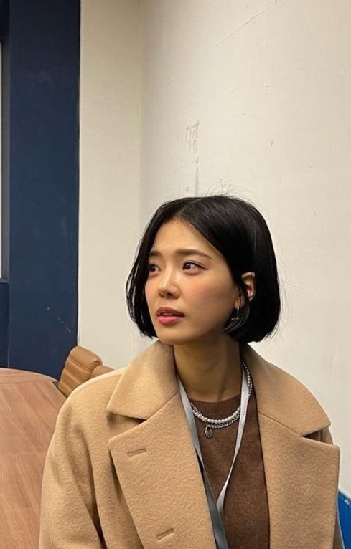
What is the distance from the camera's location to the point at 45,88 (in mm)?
4970

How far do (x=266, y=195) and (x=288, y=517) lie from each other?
6.62ft

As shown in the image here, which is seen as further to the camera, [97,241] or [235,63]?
[97,241]

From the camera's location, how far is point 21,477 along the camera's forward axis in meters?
2.09

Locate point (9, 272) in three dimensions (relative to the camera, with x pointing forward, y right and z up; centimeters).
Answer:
(497, -115, 1)

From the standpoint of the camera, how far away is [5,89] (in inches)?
203

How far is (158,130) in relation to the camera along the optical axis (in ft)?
15.1

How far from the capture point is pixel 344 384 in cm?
224

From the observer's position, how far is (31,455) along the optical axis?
2.30 meters

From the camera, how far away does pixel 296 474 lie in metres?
0.99

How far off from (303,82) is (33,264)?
2.88 m

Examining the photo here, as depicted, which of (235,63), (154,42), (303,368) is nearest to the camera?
(303,368)

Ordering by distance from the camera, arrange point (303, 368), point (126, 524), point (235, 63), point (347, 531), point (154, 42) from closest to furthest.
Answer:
point (126, 524)
point (347, 531)
point (303, 368)
point (235, 63)
point (154, 42)

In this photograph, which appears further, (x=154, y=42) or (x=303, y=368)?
(x=154, y=42)

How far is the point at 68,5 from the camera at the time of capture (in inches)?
196

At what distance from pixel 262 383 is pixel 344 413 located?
4.23 feet

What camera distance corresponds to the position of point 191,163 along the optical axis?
390 centimetres

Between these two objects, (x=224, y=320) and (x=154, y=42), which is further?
(x=154, y=42)

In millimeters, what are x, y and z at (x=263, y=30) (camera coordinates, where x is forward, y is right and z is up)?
(2924, 345, 964)

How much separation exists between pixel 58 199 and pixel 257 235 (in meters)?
4.15

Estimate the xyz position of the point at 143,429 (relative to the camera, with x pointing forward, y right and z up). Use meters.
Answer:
(0.92, -0.04, -0.20)

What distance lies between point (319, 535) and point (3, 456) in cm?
150

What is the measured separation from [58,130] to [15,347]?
5.02ft
